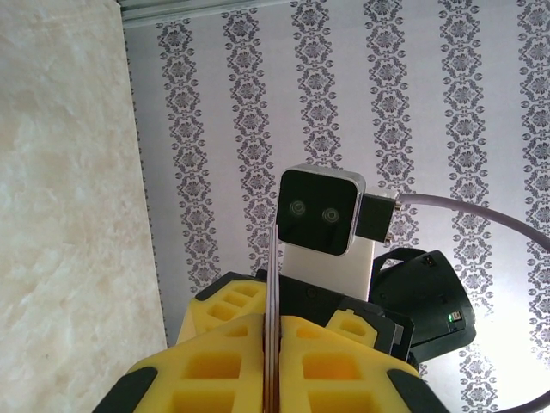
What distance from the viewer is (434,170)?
0.64 meters

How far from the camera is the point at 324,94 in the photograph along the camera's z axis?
652 millimetres

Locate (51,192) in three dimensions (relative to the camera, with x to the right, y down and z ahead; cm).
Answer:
(-25.3, -2.0, 39.0)

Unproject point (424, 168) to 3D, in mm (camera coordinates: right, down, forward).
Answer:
(297, -79, 645)

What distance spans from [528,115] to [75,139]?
2.496 feet

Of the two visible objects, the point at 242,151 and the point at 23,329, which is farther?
the point at 242,151

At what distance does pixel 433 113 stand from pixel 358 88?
0.486ft

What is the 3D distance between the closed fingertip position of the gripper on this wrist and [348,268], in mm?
100

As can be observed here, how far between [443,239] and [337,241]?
565 mm

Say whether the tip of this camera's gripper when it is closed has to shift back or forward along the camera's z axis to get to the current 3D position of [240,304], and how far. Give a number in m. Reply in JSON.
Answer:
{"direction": "forward", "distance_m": 0.055}

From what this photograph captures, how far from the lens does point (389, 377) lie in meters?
0.06

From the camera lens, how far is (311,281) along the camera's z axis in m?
0.19

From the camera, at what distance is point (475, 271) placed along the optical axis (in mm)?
654

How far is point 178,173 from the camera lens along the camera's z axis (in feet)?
2.27

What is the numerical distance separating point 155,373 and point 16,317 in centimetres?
35.6

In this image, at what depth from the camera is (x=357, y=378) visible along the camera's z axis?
0.06m

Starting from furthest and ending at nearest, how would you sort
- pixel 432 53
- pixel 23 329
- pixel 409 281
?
pixel 432 53, pixel 23 329, pixel 409 281

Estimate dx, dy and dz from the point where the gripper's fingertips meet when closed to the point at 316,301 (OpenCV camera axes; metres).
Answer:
(0.024, 0.014, 0.083)

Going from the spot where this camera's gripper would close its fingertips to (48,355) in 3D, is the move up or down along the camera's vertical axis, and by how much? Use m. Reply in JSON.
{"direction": "down", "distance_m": 0.123}

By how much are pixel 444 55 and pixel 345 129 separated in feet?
0.73

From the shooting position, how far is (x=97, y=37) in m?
0.52

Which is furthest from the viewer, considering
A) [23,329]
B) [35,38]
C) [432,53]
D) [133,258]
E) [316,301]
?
[432,53]

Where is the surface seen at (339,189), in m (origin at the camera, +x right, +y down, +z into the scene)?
(0.036, -0.010, 0.174)

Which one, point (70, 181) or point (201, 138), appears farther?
point (201, 138)

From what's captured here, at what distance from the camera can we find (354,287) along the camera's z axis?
0.607ft

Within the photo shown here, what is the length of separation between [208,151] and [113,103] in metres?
0.20

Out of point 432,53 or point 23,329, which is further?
point 432,53
